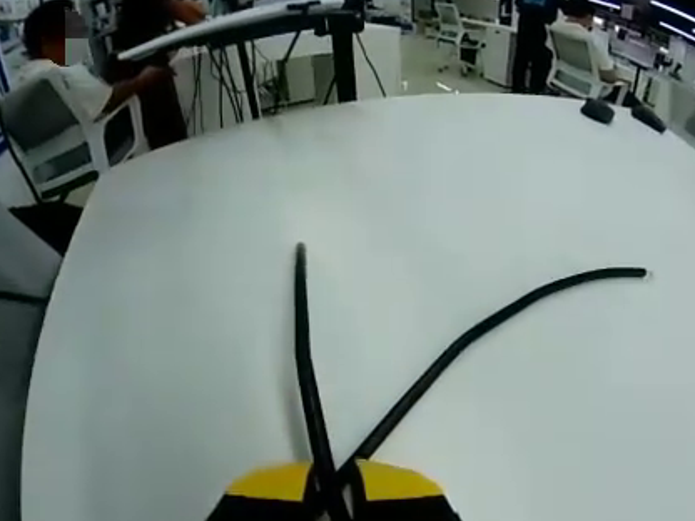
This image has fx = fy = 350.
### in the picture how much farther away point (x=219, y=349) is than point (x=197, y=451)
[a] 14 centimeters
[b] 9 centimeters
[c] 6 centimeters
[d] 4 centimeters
[d]

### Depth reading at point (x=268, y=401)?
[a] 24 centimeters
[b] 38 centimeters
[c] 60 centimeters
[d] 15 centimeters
[d]

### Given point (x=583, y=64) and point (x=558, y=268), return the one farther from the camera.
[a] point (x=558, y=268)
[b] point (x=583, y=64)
[b]

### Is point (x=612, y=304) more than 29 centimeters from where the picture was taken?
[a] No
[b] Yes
[a]

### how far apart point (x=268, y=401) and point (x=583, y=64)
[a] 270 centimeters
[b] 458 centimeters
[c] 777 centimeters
[a]

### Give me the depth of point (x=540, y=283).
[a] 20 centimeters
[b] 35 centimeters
[a]

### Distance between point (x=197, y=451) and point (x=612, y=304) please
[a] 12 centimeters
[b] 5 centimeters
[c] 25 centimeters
[c]

